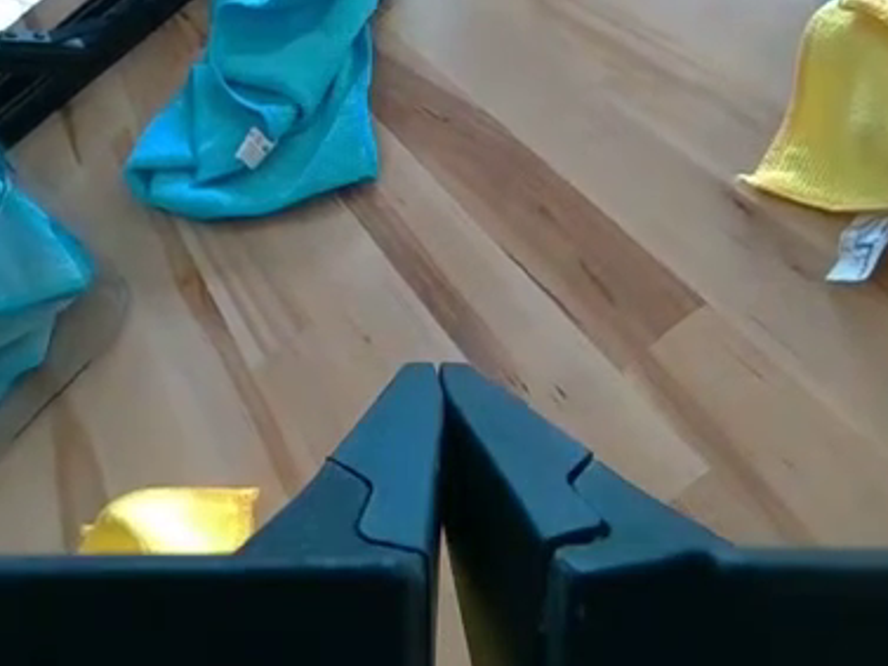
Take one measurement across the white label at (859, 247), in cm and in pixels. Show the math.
Actual size ≈ 2.9 cm
Endpoints: (837, 282), (883, 213)
Size in the image = √((883 − 837)² + (282 − 213)²) = 83 px
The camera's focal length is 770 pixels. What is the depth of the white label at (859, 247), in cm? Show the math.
Distance from the camera = focal length × actual size / size in the image = 770 × 2.9 / 83 = 26.9 cm
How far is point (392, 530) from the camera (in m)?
0.06
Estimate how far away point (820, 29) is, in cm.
30.8
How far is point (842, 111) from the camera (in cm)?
29.3
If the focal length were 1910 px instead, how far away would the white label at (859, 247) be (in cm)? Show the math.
Distance from the camera = focal length × actual size / size in the image = 1910 × 2.9 / 83 = 66.7 cm
